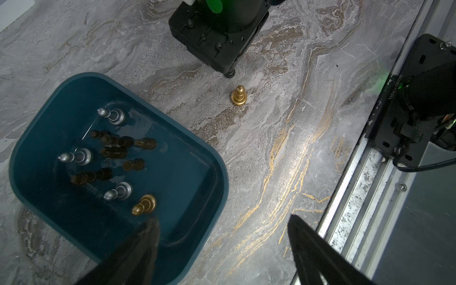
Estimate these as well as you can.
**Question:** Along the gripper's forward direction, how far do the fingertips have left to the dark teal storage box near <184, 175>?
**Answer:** about 12.5 cm

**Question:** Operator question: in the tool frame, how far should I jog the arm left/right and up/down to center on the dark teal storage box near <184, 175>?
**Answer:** left: 6.0 cm, down: 7.0 cm

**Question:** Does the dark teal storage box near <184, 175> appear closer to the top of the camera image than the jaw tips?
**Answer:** yes

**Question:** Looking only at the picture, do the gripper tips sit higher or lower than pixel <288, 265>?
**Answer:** higher

